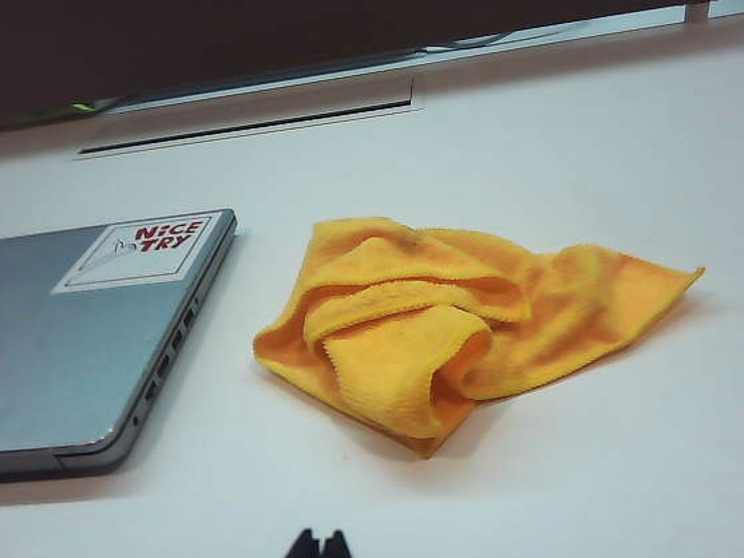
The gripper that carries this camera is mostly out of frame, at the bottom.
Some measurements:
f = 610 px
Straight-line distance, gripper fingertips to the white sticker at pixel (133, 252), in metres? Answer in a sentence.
The gap from the gripper tips to the white sticker at pixel (133, 252) is around 0.371m.
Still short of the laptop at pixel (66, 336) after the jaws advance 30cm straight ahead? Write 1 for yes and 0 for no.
0
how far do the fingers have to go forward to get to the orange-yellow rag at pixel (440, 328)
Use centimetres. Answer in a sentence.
The axial distance from the jaws to the orange-yellow rag at pixel (440, 328) is 16.5cm.
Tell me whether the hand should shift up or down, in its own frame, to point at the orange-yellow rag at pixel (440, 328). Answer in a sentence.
To aim directly at the orange-yellow rag at pixel (440, 328), the end effector must shift, in its own frame, down.
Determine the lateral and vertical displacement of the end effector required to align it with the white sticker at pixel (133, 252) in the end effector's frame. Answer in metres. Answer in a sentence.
The sideways and vertical offset from the gripper's axis to the white sticker at pixel (133, 252) is 0.168m left and 0.098m down.
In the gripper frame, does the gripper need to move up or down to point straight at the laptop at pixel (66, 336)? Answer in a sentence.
For pointing at the laptop at pixel (66, 336), the required vertical shift in the gripper's frame is down.
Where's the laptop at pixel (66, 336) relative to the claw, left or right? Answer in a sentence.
With the gripper as reference, the laptop at pixel (66, 336) sits to the left.
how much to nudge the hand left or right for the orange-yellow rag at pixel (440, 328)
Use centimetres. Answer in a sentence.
The horizontal offset in the image from the tool tip to the orange-yellow rag at pixel (440, 328) is 3.2cm right.
